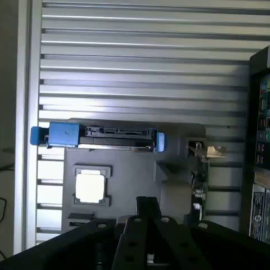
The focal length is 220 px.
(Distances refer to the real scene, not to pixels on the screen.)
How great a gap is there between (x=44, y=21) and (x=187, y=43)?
0.753 ft

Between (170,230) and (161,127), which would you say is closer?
(170,230)

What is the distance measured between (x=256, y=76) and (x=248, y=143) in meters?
0.099

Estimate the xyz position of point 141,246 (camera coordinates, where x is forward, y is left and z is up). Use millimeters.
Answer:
(82, -2, -42)

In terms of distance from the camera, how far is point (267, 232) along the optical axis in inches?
12.74

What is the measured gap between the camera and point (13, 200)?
1.176 m

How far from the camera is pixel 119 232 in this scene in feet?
0.329

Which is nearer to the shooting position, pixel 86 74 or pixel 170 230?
pixel 170 230

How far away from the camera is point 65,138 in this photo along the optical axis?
0.618ft

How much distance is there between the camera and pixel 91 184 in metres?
0.329

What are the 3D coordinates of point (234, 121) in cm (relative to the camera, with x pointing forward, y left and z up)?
(34.6, -15.5, 2.0)

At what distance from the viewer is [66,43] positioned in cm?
34.7

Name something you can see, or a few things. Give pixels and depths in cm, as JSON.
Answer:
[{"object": "holder", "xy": [124, 175], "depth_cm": 34.2}]

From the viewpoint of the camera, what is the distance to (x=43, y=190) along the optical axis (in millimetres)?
350

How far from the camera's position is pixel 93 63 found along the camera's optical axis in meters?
0.346

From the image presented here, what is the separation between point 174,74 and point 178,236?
29.2 cm

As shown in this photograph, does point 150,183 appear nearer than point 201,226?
No

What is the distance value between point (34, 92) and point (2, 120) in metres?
0.977
